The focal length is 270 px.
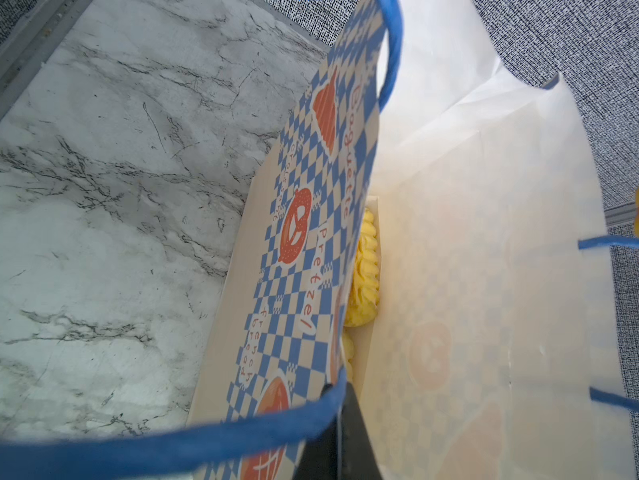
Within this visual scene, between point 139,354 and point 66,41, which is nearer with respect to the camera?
point 139,354

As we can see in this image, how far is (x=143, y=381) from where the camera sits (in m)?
0.26

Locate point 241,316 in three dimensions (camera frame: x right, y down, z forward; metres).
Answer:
(-0.058, 0.054, 0.203)

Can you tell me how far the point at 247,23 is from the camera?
15.72 inches

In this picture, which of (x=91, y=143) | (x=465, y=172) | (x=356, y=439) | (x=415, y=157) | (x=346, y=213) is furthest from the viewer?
(x=91, y=143)

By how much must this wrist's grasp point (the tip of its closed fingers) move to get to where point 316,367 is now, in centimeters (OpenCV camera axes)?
(-0.4, -0.8, 0.4)

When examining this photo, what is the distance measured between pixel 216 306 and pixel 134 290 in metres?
0.08

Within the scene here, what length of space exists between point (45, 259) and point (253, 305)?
0.681 ft

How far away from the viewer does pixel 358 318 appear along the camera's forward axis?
0.28 m

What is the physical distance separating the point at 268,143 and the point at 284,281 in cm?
27.2

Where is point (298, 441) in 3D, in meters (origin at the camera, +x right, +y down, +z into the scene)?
(-0.005, 0.048, 0.069)

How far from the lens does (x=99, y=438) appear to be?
0.24 meters

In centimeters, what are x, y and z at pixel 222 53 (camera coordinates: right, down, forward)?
(-13.0, -23.4, 36.9)

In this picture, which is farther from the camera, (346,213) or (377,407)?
(377,407)

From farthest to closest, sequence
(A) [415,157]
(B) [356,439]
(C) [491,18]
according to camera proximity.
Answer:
(C) [491,18] → (A) [415,157] → (B) [356,439]

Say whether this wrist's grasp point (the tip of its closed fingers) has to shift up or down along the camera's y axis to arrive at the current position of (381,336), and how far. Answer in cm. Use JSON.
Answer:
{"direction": "down", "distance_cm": 4.4}

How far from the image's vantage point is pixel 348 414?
2.91 inches

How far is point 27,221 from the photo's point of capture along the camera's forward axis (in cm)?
24.9

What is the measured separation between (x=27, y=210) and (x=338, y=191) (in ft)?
0.99

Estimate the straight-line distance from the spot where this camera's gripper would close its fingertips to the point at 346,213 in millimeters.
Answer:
62

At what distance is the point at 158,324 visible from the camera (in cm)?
27.1

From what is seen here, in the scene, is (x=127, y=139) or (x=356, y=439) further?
(x=127, y=139)

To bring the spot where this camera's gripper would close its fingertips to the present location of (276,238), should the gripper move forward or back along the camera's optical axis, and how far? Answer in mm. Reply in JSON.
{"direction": "forward", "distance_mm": 83}

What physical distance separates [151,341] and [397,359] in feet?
0.79

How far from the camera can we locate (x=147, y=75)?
320mm

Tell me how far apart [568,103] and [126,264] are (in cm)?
38.8

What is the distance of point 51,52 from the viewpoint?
11.27 inches
